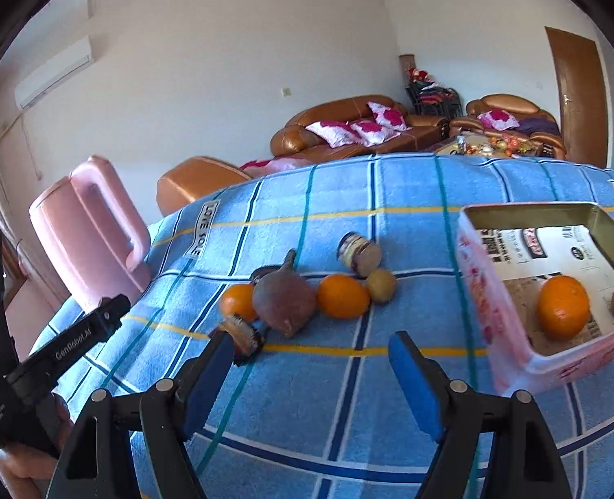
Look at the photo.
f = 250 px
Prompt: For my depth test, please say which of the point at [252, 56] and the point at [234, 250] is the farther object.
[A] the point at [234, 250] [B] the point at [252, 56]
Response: [B]

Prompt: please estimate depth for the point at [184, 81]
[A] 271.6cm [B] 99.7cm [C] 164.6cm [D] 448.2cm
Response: [C]

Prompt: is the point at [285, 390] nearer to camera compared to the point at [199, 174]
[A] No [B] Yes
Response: [B]

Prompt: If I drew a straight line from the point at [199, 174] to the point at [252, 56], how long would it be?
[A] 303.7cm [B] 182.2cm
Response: [B]

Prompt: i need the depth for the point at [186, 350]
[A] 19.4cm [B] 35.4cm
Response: [A]

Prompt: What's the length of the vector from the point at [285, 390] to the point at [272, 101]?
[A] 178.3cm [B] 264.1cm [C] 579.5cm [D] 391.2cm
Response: [B]

